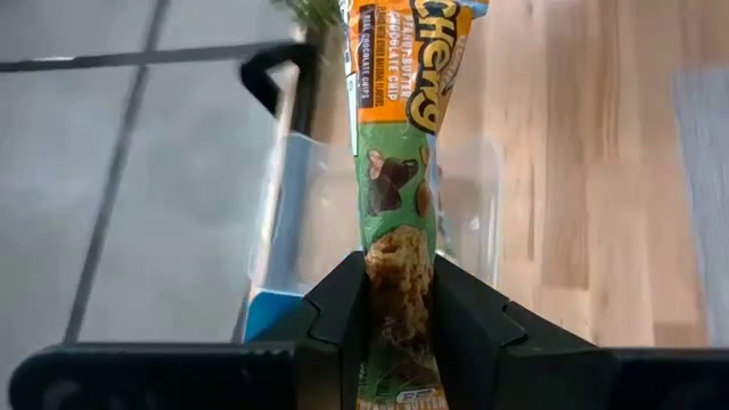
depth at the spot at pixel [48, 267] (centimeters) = 155
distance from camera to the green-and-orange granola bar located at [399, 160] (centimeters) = 9
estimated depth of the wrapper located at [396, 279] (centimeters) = 9
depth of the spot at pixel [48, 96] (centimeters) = 181
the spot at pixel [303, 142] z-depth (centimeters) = 40
